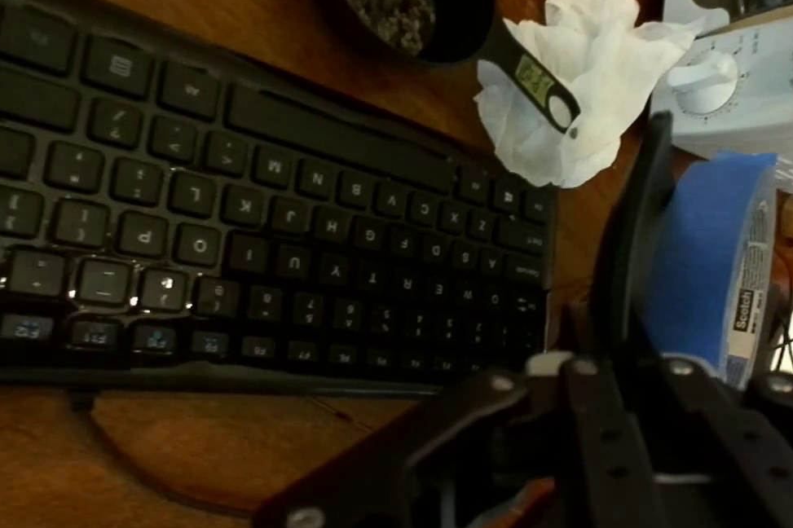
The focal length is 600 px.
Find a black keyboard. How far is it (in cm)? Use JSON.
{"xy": [234, 237], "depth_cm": 23.5}
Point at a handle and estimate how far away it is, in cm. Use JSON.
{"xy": [542, 88], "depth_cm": 31.7}
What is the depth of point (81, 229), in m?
0.203
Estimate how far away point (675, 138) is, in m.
0.397
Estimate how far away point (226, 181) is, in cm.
23.7
